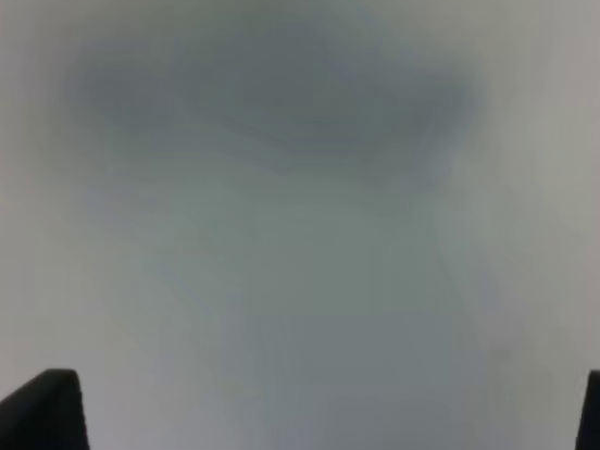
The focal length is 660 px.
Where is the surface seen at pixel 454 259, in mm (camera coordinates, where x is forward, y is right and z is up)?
(234, 55, -12)

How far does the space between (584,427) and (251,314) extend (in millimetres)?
145

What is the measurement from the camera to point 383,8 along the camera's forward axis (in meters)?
0.21

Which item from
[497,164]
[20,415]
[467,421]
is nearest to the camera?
[20,415]

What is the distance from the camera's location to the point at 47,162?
23.2 cm

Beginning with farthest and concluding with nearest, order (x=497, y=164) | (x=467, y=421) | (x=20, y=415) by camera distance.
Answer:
1. (x=467, y=421)
2. (x=497, y=164)
3. (x=20, y=415)

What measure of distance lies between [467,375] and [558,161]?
8.8 centimetres

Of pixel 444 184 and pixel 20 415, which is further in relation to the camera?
pixel 444 184

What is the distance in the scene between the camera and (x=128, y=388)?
0.26 metres

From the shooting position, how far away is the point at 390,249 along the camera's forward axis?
234 mm

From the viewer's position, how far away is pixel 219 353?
0.25m

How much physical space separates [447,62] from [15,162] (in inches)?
5.89

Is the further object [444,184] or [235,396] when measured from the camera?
[235,396]

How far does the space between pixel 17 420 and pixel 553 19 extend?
0.602 feet

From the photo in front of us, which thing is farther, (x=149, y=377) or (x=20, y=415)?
(x=149, y=377)

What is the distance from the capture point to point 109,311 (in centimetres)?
25.1

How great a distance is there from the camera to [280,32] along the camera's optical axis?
0.21m

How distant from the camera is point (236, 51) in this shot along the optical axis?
0.21 m

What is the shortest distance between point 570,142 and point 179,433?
0.18 meters

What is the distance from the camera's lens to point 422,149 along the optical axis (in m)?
0.22

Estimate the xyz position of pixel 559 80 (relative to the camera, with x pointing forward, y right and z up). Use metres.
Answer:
(0.210, 0.083, 0.046)

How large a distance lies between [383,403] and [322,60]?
0.437ft

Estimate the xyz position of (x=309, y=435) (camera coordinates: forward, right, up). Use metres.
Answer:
(0.265, 0.004, -0.084)
